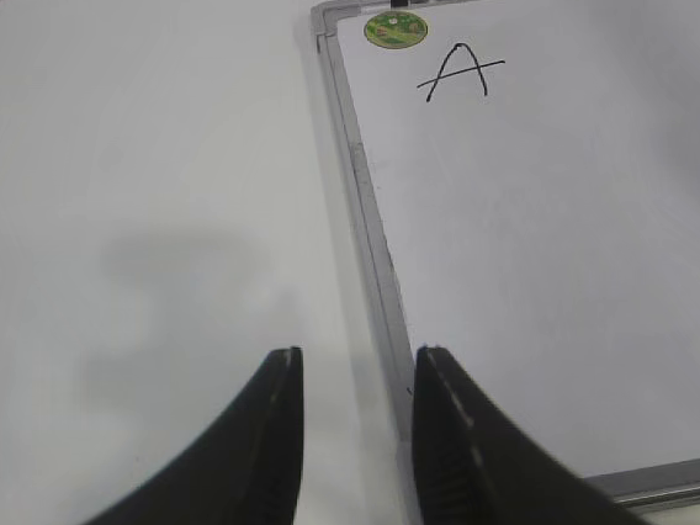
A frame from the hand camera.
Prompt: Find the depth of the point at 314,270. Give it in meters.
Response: 0.385

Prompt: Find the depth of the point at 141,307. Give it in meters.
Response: 0.376

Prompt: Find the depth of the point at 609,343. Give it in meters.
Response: 0.344

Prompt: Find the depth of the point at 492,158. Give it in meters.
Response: 0.431

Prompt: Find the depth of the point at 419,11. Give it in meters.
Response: 0.540

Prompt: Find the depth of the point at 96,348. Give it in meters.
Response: 0.361

